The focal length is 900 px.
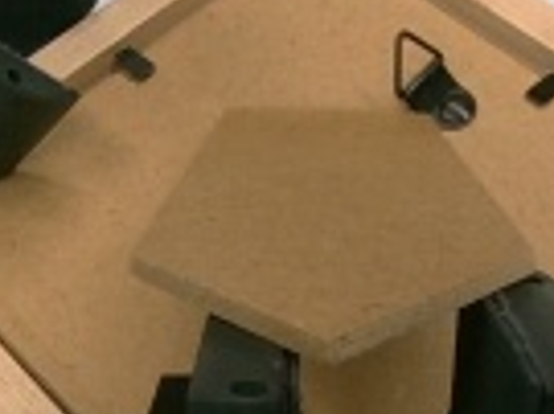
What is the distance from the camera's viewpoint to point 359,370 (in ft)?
0.402

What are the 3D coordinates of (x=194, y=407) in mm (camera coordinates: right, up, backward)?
(-7, -16, -71)

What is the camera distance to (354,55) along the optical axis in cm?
16.8

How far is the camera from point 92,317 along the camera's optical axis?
5.50 inches

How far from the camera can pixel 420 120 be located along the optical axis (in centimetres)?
15.5

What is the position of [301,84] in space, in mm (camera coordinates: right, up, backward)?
(5, 22, -165)

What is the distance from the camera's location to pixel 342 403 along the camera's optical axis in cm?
12.0

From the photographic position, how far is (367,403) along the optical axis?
11.9cm

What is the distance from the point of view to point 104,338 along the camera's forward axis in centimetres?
13.5

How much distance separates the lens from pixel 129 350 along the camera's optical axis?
13.2 cm

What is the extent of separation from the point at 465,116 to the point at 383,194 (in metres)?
0.058

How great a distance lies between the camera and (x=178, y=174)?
0.155 metres

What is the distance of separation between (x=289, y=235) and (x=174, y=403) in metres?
0.022

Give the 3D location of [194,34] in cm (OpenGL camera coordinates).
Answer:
(-1.5, 3.2, -17.2)

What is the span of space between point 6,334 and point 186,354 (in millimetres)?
32
